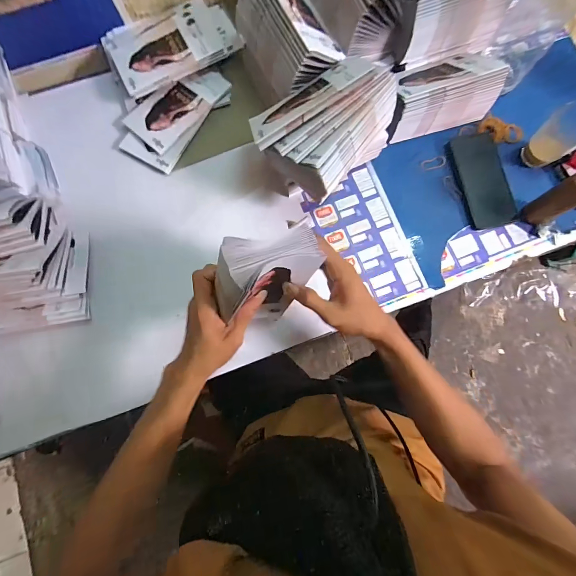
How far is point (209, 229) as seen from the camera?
0.561 meters

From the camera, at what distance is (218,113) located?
21.78 inches

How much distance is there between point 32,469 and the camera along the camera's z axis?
4.027ft

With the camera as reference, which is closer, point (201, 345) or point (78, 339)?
point (201, 345)

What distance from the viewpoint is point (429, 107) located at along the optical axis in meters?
0.485

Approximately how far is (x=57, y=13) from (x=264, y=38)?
0.425m

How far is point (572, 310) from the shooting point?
4.099 feet

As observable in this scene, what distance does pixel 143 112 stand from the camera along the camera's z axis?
20.94 inches

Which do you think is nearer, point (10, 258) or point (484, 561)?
point (484, 561)

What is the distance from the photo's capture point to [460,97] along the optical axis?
1.597 ft

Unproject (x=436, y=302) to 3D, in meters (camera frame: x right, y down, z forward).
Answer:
(0.616, 0.057, 1.288)

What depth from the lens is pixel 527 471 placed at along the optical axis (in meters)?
1.215

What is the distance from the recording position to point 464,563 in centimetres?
23.0

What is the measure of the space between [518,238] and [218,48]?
600 millimetres

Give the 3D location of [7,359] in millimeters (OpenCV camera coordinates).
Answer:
(-435, 110, 503)

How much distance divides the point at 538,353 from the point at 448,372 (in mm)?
350

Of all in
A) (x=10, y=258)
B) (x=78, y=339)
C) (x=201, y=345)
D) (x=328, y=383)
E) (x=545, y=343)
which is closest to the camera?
(x=201, y=345)

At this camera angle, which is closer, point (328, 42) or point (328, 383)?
point (328, 42)

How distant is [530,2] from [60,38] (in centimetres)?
82.4

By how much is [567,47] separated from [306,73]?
0.535 m

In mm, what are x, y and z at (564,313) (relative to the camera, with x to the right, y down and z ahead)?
(1118, 97, 1247)

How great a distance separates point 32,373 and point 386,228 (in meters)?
0.618

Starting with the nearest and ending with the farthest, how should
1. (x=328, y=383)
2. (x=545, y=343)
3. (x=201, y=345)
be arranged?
(x=201, y=345) → (x=328, y=383) → (x=545, y=343)
